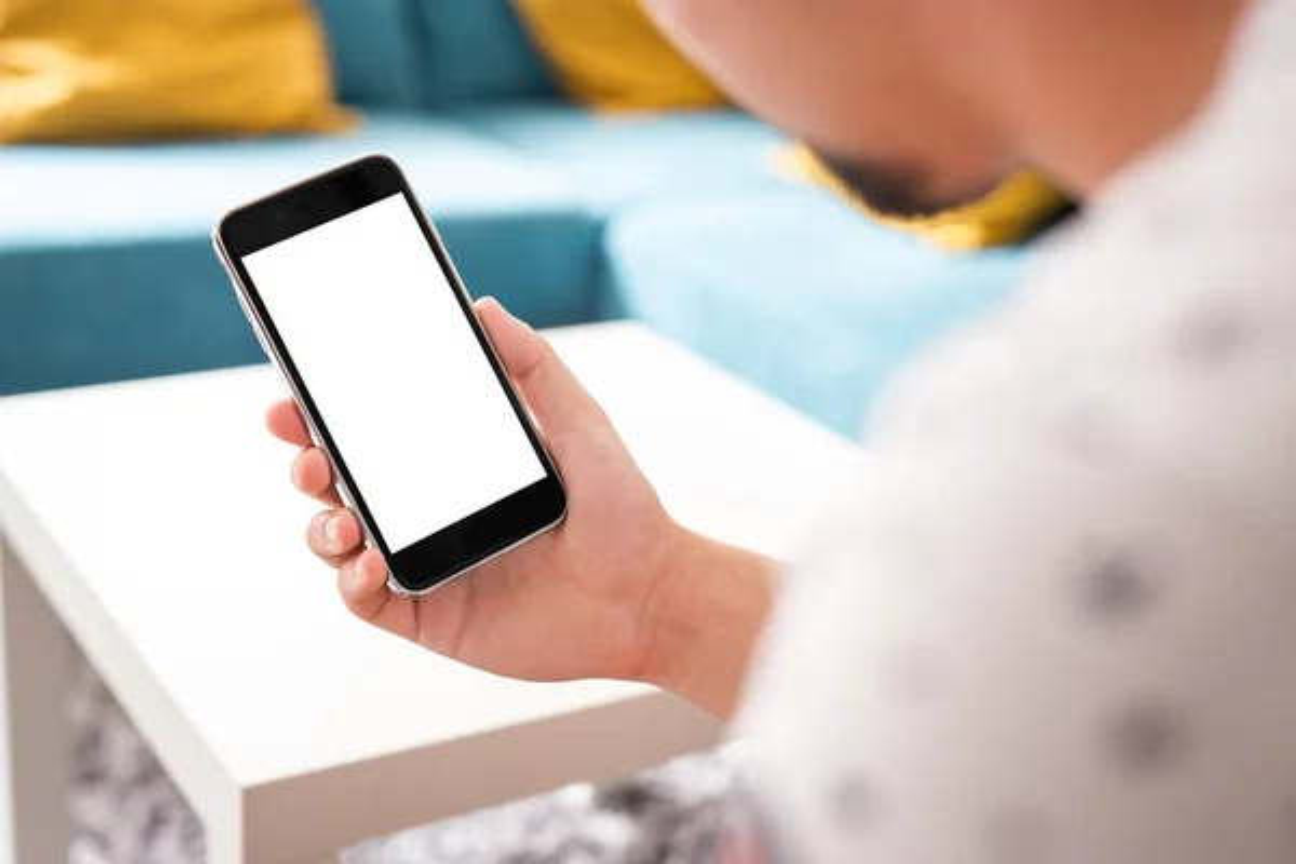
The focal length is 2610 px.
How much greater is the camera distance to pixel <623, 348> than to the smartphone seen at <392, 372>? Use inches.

12.6 inches

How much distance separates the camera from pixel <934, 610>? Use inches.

18.2 inches

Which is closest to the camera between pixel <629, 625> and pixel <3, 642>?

Pixel <629, 625>

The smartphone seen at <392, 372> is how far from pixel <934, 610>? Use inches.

15.2 inches

